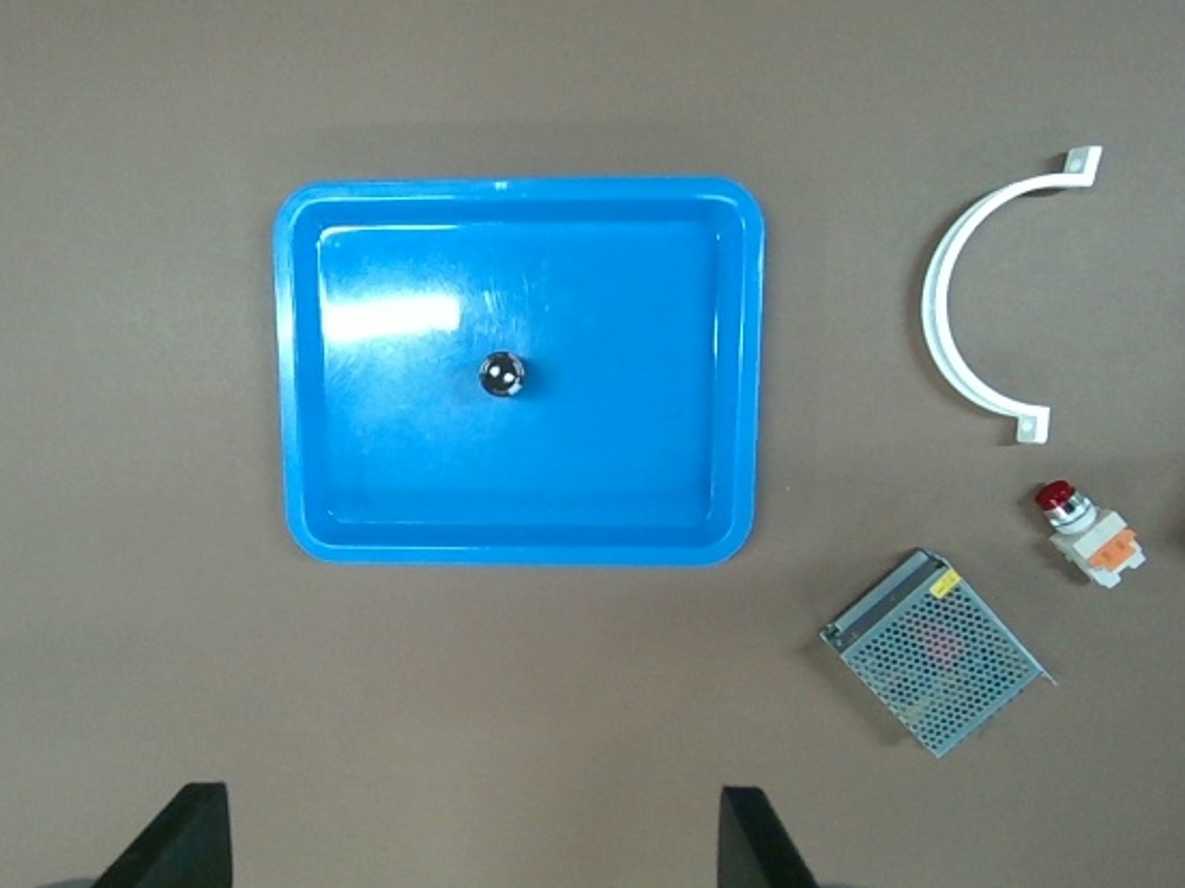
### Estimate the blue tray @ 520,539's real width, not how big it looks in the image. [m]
Close to 0.34 m.

